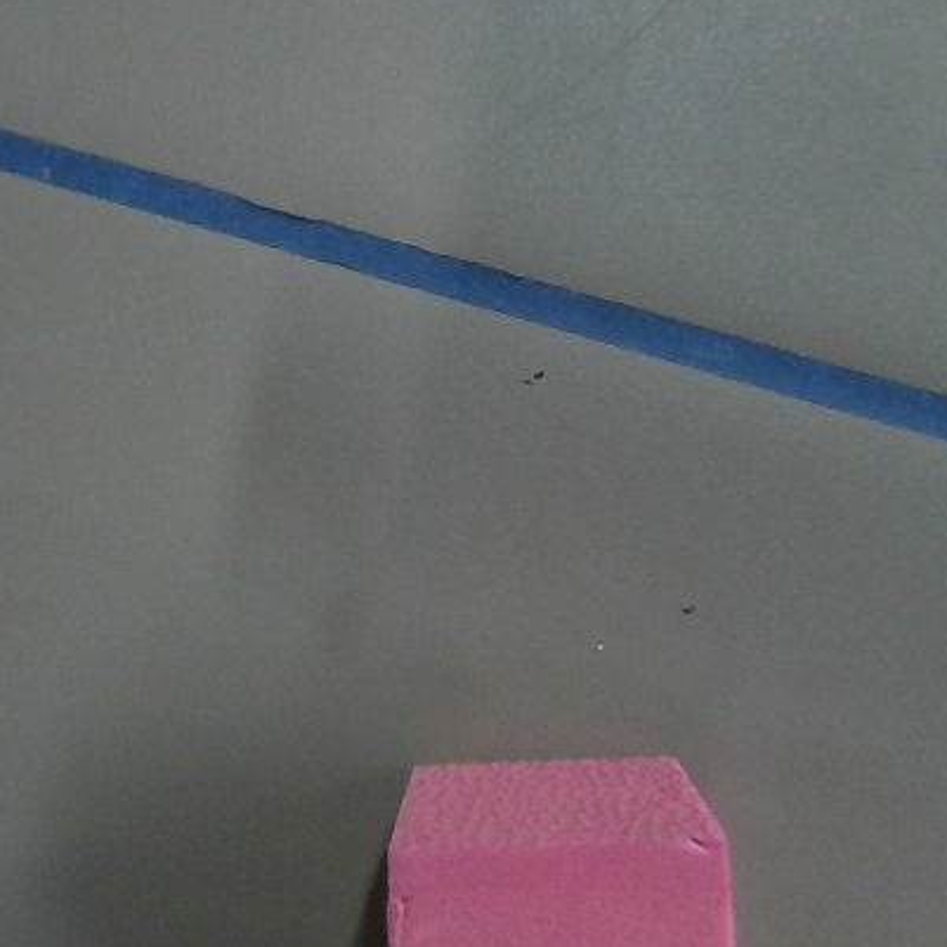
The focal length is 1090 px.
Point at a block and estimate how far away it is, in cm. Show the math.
Position in the image: (553, 884)
Endpoints: (390, 883), (728, 883)
Span in pixels = 728 - 390 = 338 px
Actual span ~ 6.0 cm
Depth = focal length * actual span / span in pixels = 1090 * 6.0 / 338 = 19.3 cm
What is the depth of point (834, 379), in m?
0.255
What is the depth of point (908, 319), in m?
0.255
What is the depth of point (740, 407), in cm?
25.6
